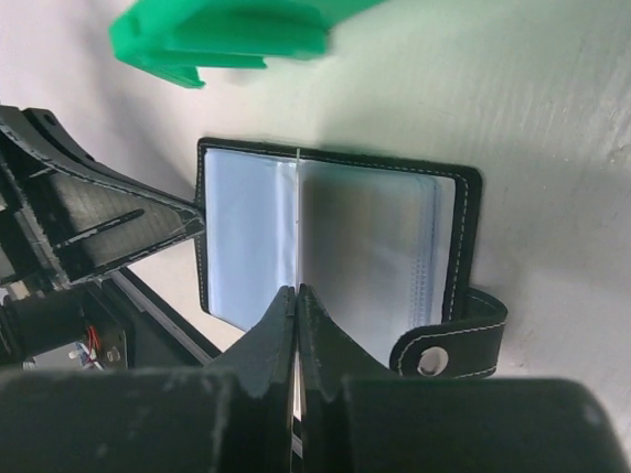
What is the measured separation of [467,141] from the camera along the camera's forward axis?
0.145m

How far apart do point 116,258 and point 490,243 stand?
0.193 m

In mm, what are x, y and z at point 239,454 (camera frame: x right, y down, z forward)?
(-7, 21, 40)

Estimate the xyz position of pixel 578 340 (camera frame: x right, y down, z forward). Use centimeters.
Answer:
(8.2, 3.2, 13.4)

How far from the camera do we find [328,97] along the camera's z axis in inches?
7.04

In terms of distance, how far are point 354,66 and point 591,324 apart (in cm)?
12.0

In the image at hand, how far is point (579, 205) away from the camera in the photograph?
12.7 cm

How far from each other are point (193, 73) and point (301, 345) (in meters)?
0.134

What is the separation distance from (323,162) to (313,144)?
0.011 m

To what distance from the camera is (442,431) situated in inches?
1.22

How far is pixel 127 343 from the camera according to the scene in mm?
362

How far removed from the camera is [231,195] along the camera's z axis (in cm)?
22.0

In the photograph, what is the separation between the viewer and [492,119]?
138 mm

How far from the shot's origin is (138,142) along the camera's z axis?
0.971 ft

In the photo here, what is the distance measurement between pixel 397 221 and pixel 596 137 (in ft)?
0.217

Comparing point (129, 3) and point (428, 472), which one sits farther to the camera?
point (129, 3)

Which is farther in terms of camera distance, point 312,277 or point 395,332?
point 312,277

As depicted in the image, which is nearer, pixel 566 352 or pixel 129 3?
pixel 566 352

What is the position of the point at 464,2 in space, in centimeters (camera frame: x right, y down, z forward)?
(4.7, -7.3, 13.6)

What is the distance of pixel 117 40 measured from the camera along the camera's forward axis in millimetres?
124

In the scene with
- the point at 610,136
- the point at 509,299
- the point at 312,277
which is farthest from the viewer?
the point at 312,277

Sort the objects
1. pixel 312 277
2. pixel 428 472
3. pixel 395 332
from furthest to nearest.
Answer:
pixel 312 277 > pixel 395 332 > pixel 428 472

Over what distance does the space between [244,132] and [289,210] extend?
53mm
